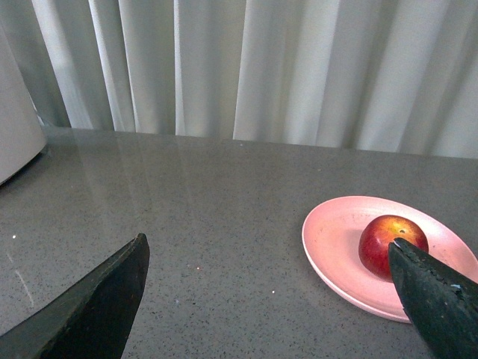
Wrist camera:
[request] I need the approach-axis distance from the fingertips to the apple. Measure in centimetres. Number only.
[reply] 21.4
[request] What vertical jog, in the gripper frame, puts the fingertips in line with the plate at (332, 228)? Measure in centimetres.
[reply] 22.5 down
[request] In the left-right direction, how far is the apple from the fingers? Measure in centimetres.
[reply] 17.7 to the right
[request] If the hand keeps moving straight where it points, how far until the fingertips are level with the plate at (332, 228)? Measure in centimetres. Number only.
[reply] 29.3
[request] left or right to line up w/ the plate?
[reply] right
